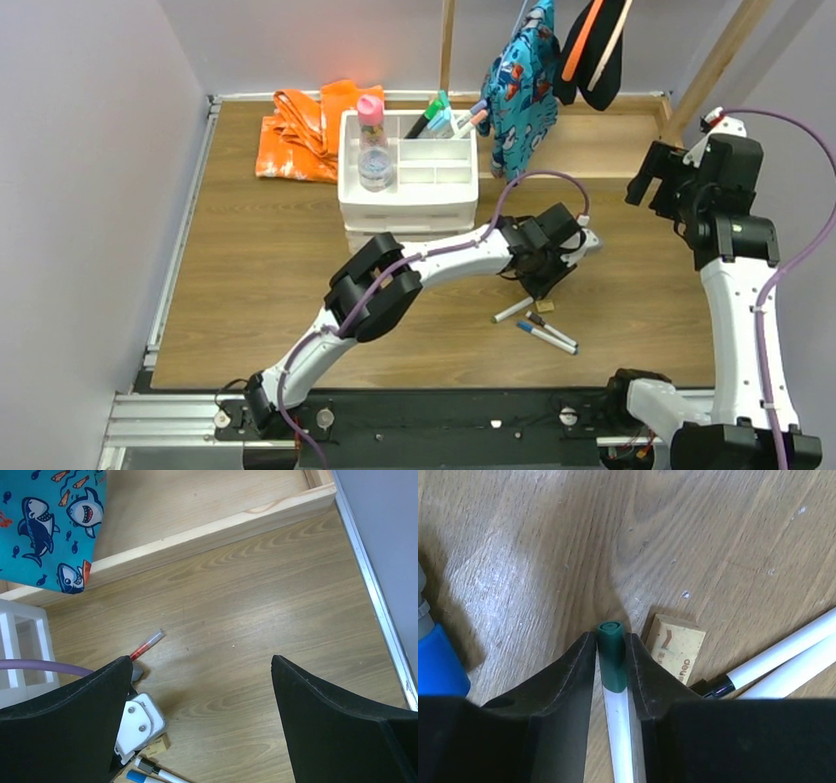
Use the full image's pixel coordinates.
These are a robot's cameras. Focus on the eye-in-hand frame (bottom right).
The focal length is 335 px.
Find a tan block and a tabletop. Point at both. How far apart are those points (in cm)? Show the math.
Tan block: pixel (677, 647), depth ≈ 14.8 cm
Tabletop: pixel (689, 492), depth ≈ 13.9 cm
Gap across the image ≈ 6.6 cm
Depth gap = 14.8 - 13.9 = 0.9 cm
Straight-line distance = sqrt(gap across the image^2 + depth gap^2) = sqrt(6.6^2 + 0.9^2) = 6.7 cm
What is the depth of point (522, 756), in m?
0.052
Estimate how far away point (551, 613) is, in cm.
14.6
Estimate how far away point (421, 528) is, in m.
0.127
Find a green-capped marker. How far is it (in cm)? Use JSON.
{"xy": [620, 722], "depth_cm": 15.8}
